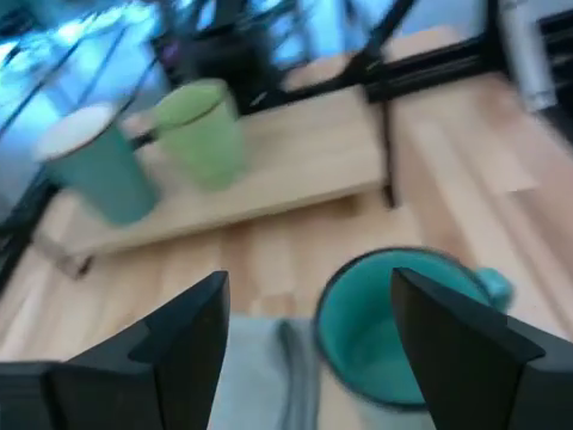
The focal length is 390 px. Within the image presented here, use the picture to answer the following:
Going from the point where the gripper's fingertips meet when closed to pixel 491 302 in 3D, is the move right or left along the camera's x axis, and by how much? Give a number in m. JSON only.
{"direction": "right", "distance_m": 0.117}

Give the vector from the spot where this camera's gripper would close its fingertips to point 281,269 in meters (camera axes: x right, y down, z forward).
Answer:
(-0.012, 0.038, 0.305)

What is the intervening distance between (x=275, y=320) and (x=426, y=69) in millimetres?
445

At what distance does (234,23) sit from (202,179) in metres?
0.210

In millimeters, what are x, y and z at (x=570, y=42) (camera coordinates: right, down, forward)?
(382, -232, 533)

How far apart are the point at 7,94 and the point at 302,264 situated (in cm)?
450.9

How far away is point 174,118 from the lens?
41.1 centimetres

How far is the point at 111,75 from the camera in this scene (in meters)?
3.097

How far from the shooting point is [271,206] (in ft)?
1.389

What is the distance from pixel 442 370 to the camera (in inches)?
3.19

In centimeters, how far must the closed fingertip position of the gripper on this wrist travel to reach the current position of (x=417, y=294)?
3.1

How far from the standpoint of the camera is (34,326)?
1.476 ft

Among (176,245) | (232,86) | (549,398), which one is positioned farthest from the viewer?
(232,86)

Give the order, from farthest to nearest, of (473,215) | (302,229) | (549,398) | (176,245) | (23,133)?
(23,133) → (176,245) → (302,229) → (473,215) → (549,398)

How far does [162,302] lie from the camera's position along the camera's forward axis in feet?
1.395

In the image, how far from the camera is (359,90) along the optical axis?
529 millimetres

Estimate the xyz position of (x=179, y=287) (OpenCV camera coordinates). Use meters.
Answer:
(-0.121, 0.082, 0.433)

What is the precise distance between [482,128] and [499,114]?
3.4 centimetres

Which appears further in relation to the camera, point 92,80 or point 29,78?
point 29,78

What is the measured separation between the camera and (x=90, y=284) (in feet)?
1.557

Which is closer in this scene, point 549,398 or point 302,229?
point 549,398

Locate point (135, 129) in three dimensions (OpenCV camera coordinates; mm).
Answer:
(-272, -153, 686)

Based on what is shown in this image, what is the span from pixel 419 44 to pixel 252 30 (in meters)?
0.279

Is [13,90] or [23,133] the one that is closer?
[23,133]

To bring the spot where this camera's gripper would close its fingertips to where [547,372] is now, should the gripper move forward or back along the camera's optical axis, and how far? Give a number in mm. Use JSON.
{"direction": "back", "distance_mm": 54}

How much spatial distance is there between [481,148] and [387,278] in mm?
259

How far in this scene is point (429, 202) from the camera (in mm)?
424
